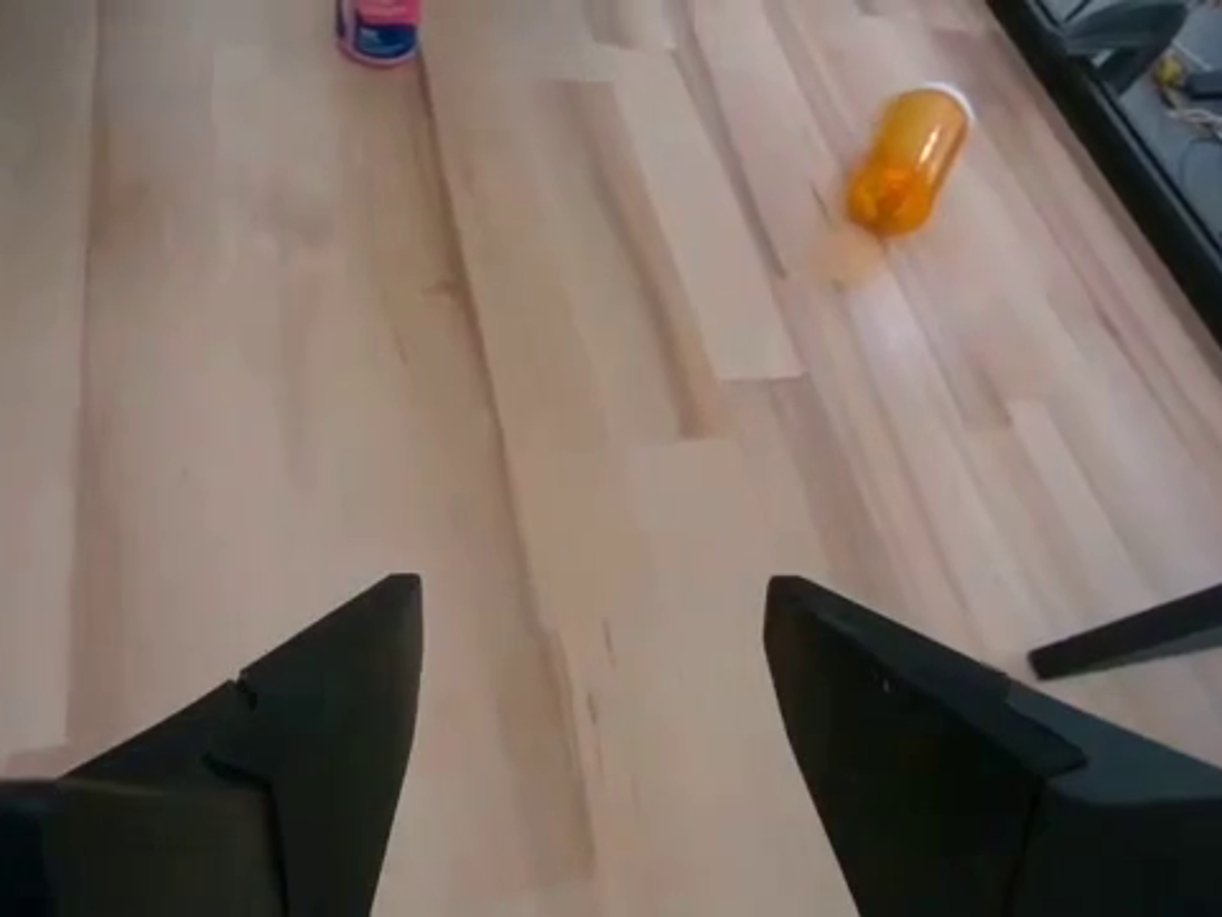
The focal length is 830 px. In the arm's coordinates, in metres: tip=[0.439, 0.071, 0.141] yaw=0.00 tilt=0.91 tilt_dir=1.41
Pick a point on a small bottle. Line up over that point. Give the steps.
Small bottle: at (897, 182)
Spot straight below the gripper: (456, 791)
Offset right in the image ≈ 0.191 m
Offset up in the image ≈ 0.270 m
Image right, in the arm's axes = (cos(yaw), sin(yaw)) = (cos(0.00), sin(0.00)) = (1.000, 0.000)
Image up, in the arm's axes = (-sin(yaw), cos(yaw)) = (0.000, 1.000)
Move = offset right × image right + offset up × image up = 0.191 × (1.000, 0.000) + 0.270 × (0.000, 1.000) = (0.191, 0.270) m
Target = tip + move = (0.439, 0.071) + (0.191, 0.270) = (0.630, 0.341) m
Length of the move = √(0.191² + 0.270²) = 0.331 m
Lined up already (within 0.02 m)? 0.331 ≥ 0.02, so no
